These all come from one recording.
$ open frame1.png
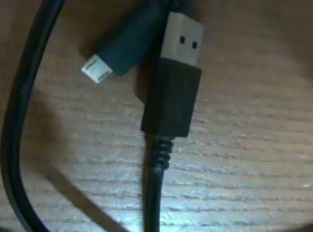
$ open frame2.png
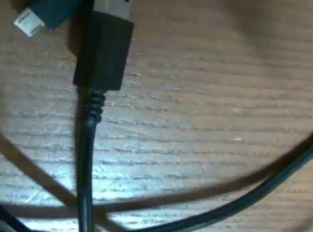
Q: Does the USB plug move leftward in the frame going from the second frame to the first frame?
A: No
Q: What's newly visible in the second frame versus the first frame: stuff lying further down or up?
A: Down
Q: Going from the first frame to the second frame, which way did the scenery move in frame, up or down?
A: Up
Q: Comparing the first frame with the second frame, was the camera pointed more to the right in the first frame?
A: No
